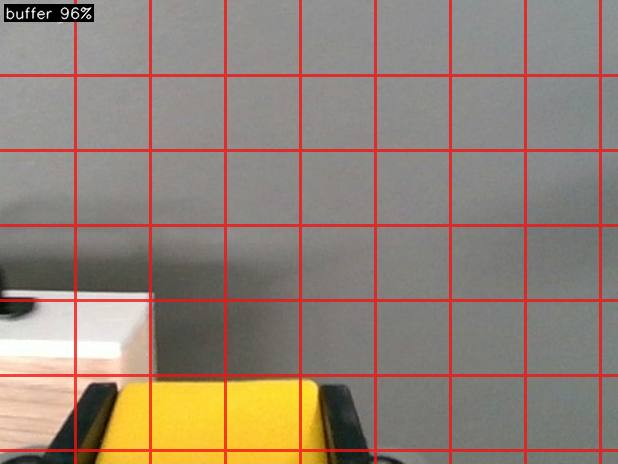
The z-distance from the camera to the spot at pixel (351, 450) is 127 mm.
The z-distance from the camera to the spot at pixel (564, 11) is 447 mm.
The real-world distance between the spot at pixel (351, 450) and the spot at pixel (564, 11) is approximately 415 mm.
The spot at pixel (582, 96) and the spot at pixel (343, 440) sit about 412 mm from each other.
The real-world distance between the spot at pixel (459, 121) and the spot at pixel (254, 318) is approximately 225 mm.
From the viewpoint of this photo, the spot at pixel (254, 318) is 514 mm away.
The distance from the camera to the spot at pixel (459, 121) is 469 mm.
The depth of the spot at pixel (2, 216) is 479 mm.
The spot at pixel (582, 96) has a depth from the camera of 467 mm.
